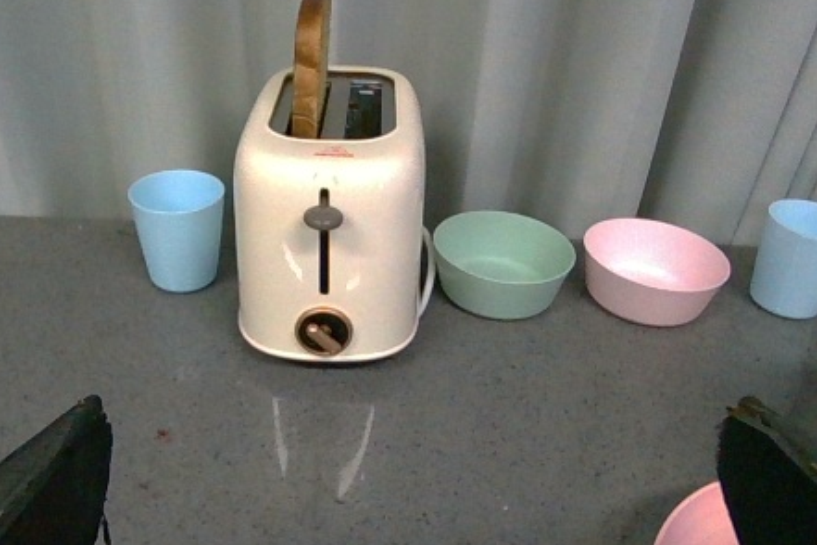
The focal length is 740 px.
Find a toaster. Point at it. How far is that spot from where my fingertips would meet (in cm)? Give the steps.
Where the fingertips would meet: at (410, 424), depth ≈ 10.2 cm
Toaster: at (328, 202), depth ≈ 45.8 cm
Forward = object depth - fingertip depth = 45.8 - 10.2 = 35.6 cm
Right of the fingertips ≈ -2.0 cm
Down from the fingertips ≈ -6.2 cm
Distance = √(forward² + right² + down²) = √(35.6² + (-2.0)² + (-6.2)²) = 36.2 cm
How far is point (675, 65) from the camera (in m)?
0.62
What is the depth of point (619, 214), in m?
0.70
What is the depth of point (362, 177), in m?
0.46
